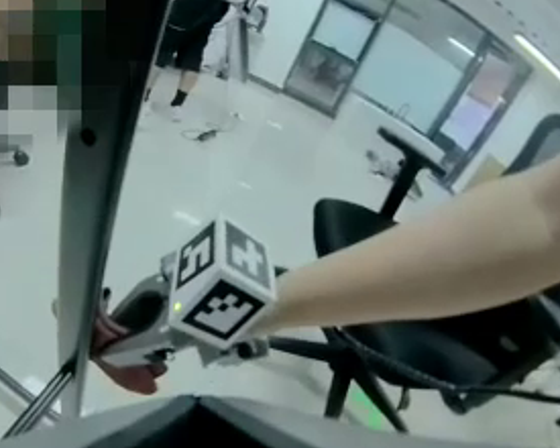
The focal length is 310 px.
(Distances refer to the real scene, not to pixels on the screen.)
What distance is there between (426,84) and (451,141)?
1.047 metres

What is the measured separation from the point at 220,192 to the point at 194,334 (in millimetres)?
1397

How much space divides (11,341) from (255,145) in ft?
7.083

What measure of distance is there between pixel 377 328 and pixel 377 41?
503.8 cm

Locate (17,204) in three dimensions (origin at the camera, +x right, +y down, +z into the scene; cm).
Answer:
(-88.8, -8.7, 80.5)

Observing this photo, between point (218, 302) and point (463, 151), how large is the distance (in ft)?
20.044

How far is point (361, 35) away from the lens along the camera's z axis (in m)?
4.438

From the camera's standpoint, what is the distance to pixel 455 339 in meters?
0.631

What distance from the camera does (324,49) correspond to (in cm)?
457.1

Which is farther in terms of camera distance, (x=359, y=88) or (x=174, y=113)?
(x=359, y=88)

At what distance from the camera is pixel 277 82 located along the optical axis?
4.777 m

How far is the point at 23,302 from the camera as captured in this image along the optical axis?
0.597 metres

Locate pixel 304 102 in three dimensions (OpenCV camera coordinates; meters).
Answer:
(0.451, -1.975, 5.062)

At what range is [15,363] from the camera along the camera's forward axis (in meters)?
0.482

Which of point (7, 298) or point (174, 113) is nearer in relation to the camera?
point (7, 298)

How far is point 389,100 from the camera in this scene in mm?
4892

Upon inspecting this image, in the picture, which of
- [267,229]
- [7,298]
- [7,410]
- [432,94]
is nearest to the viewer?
[7,410]

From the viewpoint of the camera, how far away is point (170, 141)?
1783 millimetres

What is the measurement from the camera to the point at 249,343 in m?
0.324

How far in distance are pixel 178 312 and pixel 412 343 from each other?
49.4cm

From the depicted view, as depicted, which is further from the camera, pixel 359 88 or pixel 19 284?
pixel 359 88

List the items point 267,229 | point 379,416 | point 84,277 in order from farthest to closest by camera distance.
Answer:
point 267,229
point 379,416
point 84,277

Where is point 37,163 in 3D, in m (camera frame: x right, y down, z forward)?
(-0.983, -0.279, 1.008)
